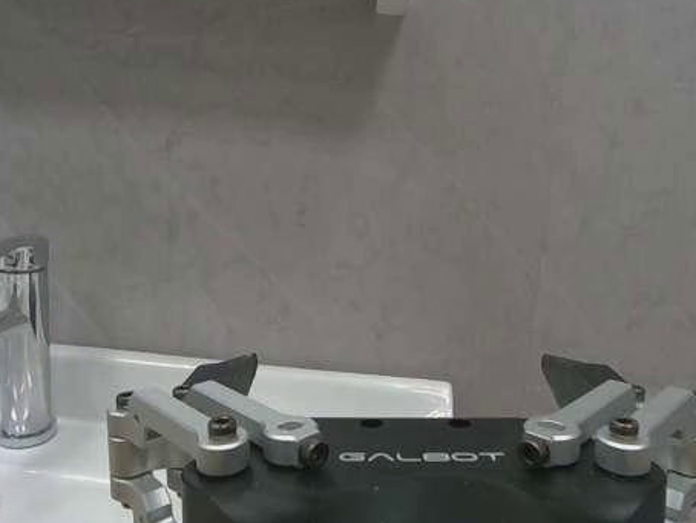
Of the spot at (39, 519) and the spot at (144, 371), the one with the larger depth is the spot at (144, 371).
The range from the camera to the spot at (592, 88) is 58.2 cm.
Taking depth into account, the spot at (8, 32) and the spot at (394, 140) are 39.5 cm apart.
